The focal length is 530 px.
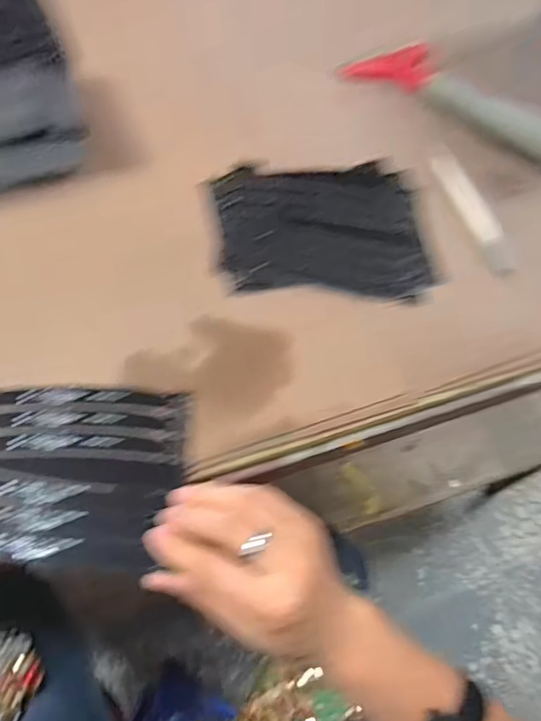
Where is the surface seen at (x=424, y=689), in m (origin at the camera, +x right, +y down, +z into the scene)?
(0.092, 0.201, 0.321)

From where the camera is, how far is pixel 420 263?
448 millimetres

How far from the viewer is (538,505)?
117.2cm

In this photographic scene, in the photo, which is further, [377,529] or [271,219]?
[377,529]

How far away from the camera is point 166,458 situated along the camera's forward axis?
13.04 inches

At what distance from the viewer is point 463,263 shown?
48.4 centimetres

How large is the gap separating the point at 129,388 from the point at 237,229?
0.538ft

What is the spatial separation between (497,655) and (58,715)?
87.6cm

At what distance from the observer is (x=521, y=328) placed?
0.489 m

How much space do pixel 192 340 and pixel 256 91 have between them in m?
0.308

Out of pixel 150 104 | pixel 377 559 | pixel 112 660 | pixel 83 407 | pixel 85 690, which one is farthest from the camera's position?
pixel 377 559

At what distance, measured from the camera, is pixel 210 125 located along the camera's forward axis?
0.522 metres

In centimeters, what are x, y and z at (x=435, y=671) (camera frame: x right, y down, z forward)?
(9.9, 19.2, 32.6)

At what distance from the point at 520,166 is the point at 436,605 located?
2.749 ft

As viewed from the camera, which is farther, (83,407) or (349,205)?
(349,205)

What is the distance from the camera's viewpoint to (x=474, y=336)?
49.4 cm

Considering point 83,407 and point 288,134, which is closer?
point 83,407

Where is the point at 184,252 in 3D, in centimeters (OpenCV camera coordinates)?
(-7.0, -8.2, 42.0)

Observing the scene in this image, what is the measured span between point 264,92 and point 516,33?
0.232 meters

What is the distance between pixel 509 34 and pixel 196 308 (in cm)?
41.2

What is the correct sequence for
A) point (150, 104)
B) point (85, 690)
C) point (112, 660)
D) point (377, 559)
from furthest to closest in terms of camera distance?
point (377, 559) → point (112, 660) → point (150, 104) → point (85, 690)

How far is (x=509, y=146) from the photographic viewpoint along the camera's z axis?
0.519 m

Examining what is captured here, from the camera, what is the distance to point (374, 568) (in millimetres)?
1062
